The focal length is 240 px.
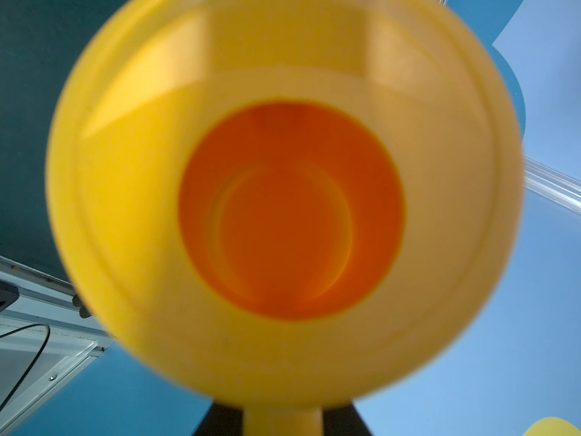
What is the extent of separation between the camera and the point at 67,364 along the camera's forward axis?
15.36 inches

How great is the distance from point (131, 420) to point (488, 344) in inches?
22.52

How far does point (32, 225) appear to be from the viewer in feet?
0.797

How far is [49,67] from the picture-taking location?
186 mm

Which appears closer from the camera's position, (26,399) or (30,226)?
(30,226)

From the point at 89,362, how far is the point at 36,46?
1.587 feet

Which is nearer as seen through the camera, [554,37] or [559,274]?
[554,37]

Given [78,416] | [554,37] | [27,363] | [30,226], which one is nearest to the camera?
[30,226]

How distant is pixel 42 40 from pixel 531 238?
721 mm

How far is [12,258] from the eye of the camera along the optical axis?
9.75 inches

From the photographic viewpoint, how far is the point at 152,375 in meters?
0.412

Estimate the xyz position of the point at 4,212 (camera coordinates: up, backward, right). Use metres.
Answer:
(0.005, -0.219, -0.283)

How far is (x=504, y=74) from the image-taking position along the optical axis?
16.88 inches

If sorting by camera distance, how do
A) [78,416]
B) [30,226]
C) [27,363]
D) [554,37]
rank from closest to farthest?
[30,226]
[27,363]
[554,37]
[78,416]

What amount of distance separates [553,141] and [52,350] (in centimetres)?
91.6

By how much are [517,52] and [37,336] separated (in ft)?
2.657

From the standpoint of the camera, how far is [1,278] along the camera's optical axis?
24.9cm

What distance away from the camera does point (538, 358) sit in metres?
0.403

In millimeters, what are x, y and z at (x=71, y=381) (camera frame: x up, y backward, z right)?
(-271, -418, -391)

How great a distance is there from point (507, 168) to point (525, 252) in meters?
0.542

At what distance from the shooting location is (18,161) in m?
0.205

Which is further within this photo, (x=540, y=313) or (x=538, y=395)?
(x=540, y=313)

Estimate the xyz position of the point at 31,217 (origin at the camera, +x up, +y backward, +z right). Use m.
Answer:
(0.000, -0.239, -0.276)
